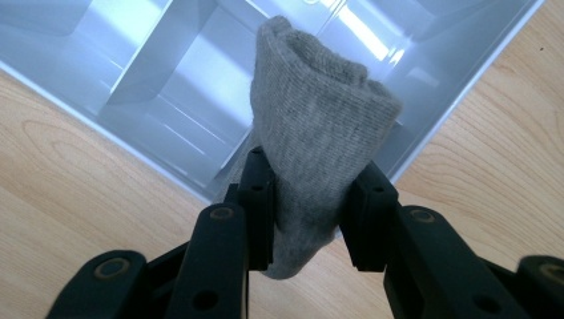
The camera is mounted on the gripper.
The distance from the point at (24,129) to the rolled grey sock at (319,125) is 8.2 inches.
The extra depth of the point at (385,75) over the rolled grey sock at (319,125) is 4.7 inches.
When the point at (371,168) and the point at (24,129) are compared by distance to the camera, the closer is the point at (371,168).
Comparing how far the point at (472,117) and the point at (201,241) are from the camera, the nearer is the point at (201,241).
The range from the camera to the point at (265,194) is 3.0 inches.
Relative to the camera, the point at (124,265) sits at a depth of 2.2 inches.
